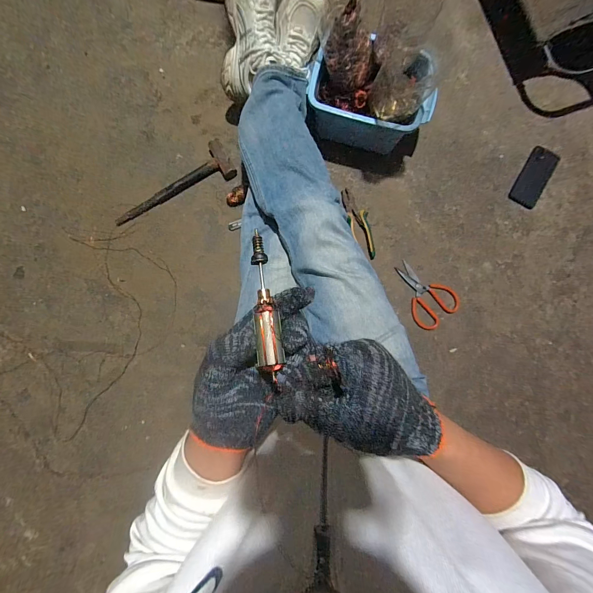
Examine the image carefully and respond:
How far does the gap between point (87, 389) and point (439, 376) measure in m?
0.983

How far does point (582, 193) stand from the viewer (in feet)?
2.429

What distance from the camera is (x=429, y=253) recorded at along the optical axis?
785 millimetres

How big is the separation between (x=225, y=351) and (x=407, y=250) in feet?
2.259

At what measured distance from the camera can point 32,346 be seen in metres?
0.837

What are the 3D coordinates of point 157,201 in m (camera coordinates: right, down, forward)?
(-0.383, -0.263, 0.815)

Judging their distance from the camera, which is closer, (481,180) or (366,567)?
(366,567)

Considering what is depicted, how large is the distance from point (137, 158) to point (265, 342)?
33.08 inches

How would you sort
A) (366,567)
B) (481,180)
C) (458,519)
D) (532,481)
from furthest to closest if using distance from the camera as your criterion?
1. (481,180)
2. (532,481)
3. (458,519)
4. (366,567)

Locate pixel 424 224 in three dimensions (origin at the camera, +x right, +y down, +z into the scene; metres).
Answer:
(0.341, -0.192, 0.787)

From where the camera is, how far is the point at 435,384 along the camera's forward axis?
0.814 metres

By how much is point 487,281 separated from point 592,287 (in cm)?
24.9

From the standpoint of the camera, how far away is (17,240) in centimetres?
84.3

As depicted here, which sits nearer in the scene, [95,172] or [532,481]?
[532,481]

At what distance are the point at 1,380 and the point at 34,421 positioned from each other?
0.148m

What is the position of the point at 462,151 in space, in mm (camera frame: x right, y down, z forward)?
(433, -379, 771)

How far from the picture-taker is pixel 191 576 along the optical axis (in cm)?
21.7

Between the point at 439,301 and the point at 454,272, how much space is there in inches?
3.32

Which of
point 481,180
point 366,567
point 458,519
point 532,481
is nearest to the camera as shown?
point 366,567

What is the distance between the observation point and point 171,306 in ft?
2.715

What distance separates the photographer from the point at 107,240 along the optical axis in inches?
32.53

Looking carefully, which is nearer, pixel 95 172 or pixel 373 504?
pixel 373 504

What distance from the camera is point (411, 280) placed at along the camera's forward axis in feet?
2.604
